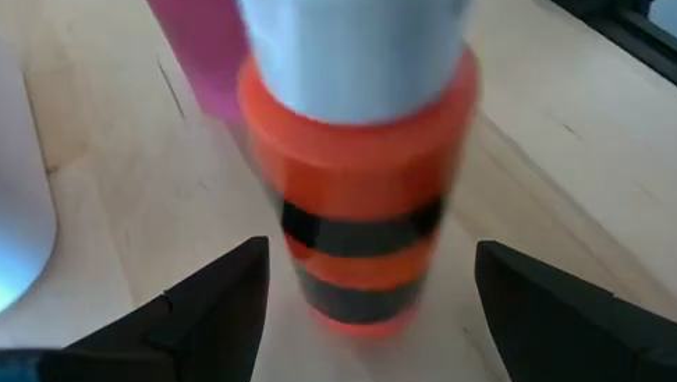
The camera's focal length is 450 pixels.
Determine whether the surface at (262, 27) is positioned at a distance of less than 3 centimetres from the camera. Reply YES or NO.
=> NO
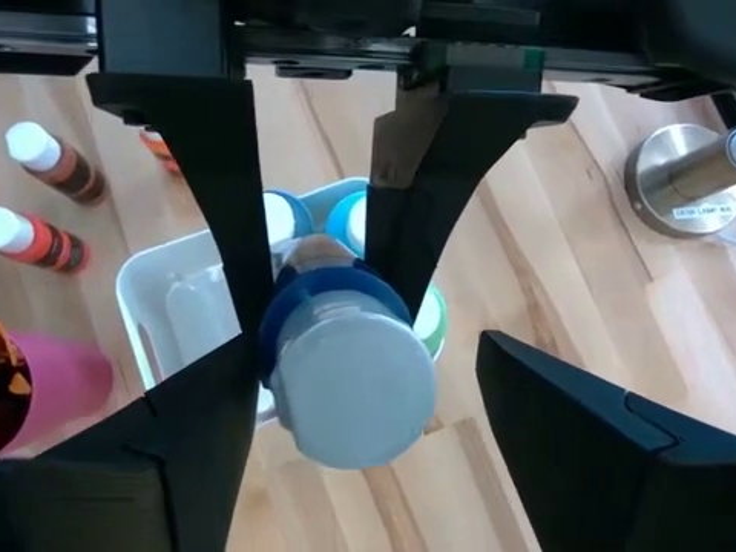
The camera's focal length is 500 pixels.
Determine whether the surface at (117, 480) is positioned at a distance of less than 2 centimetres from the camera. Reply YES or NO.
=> NO
